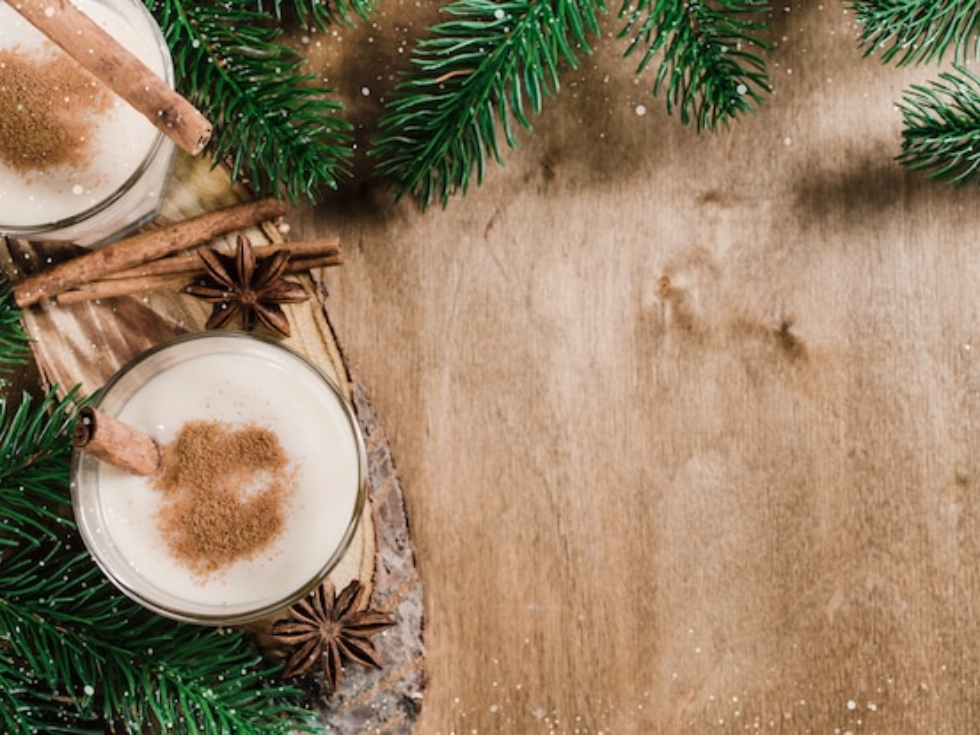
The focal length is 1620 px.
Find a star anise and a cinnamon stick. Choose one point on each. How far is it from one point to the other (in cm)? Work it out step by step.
Star anise: at (245, 288), depth ≈ 45.8 cm
Cinnamon stick: at (167, 281), depth ≈ 46.9 cm
Gap across the image ≈ 2.5 cm
Depth gap = 46.9 − 45.8 = 1.1 cm
Straight-line distance = √(gap across the image² + depth gap²) = √(2.5² + 1.1²) = 2.7 cm
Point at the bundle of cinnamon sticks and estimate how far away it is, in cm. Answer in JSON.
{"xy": [164, 260], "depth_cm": 46.8}
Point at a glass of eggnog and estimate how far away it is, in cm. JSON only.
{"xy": [222, 478], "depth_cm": 44.1}
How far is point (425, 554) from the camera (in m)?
0.487
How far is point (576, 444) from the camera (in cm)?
49.1
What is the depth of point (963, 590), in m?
0.492
